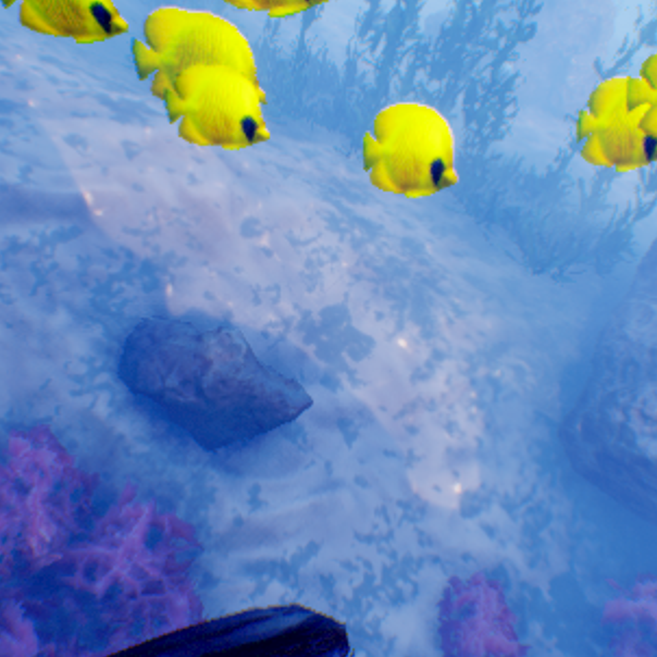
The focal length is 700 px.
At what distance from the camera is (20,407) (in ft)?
28.7

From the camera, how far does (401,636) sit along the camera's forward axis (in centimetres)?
934

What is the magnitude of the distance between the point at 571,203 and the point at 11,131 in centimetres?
1339

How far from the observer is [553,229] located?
629 inches

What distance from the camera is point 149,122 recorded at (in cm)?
1197

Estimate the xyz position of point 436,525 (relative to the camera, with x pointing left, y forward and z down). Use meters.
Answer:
(-1.60, 10.54, 2.95)

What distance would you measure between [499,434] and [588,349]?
299 centimetres

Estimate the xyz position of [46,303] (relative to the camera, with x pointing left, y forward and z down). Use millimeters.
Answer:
(3894, 9470, -350)

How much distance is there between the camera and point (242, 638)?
2.61 meters

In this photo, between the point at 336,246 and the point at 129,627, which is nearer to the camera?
the point at 129,627

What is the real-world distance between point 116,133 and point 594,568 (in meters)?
10.5

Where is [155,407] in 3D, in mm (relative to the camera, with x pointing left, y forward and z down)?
(2438, 9697, 1106)

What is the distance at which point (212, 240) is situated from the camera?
1115 centimetres

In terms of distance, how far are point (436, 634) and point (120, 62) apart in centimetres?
1392

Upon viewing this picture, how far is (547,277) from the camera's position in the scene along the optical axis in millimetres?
14920

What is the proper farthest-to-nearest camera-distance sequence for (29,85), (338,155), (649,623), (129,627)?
(338,155) → (29,85) → (649,623) → (129,627)

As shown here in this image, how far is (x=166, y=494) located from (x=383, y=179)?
21.6 ft

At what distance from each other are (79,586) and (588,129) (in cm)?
705

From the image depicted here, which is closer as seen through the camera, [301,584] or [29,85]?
[301,584]

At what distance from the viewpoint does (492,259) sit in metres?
14.7

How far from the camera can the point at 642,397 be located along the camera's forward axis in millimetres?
11445

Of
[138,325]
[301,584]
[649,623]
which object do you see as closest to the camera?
[301,584]

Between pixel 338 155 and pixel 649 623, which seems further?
pixel 338 155
